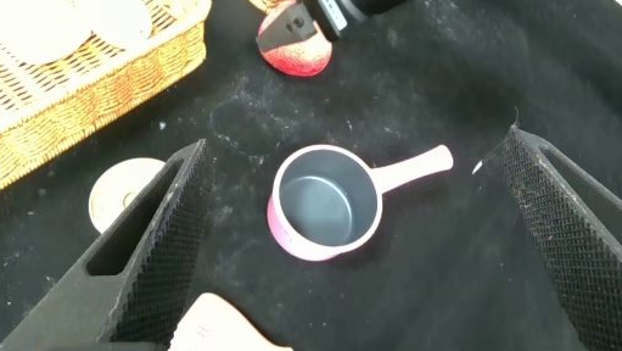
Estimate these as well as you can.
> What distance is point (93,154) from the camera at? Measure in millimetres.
326 mm.
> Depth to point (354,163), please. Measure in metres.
0.327 m.
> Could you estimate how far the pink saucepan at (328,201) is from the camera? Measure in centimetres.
36.1 cm.
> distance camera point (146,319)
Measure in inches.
3.2 in.
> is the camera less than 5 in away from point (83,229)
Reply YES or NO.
NO.
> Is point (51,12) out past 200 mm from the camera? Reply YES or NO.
YES.
